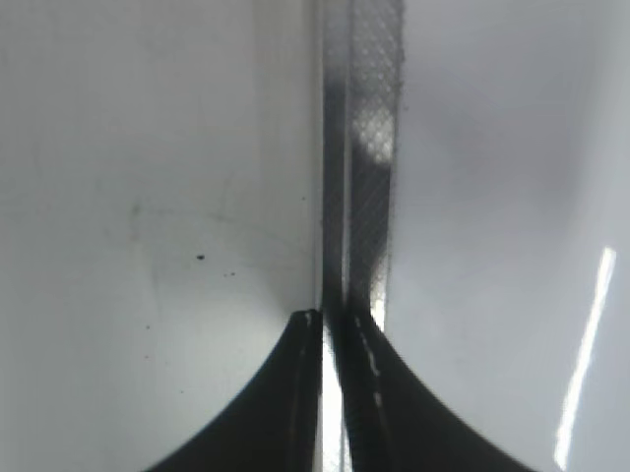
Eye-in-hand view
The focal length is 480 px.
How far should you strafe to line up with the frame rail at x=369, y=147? Right by 1.0 cm.
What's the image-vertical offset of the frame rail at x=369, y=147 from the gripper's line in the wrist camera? Up by 4.8 cm.
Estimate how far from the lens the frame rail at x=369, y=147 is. 11.2 cm.
